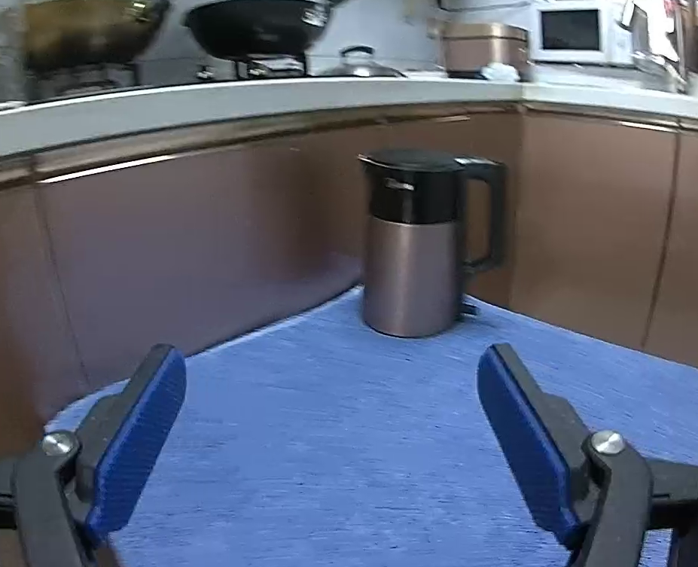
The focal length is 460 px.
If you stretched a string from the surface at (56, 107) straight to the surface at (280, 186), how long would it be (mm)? 325
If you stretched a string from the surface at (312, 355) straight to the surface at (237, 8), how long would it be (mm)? 630
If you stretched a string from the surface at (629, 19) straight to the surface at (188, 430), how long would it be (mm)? 1470
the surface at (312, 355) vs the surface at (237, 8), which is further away surface at (237, 8)
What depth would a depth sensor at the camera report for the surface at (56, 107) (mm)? 376
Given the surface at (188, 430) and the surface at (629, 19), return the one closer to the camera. surface at (188, 430)
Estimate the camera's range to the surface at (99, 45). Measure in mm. 571
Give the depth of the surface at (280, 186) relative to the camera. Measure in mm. 628
